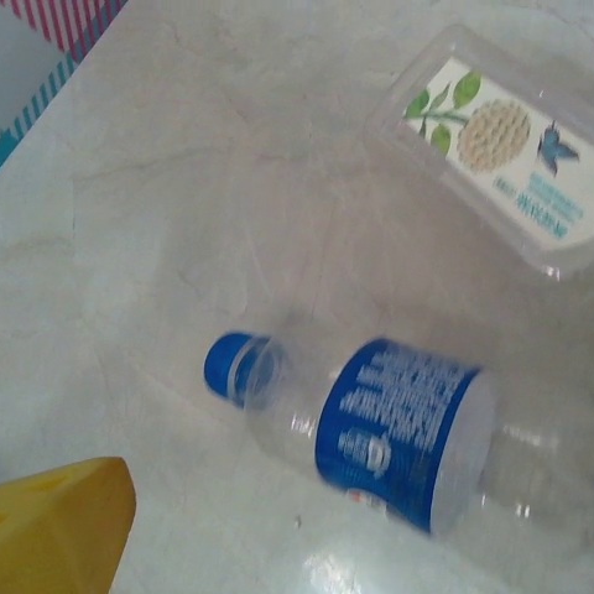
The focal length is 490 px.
After giving the photo a quarter turn to the left, is the gripper above or below the blue-labelled bottle at (x=499, y=464)?
Options: above | below
below
Which side edge of the frame is the blue-labelled bottle at (x=499, y=464) closest to: right or left?
Options: left | right
right
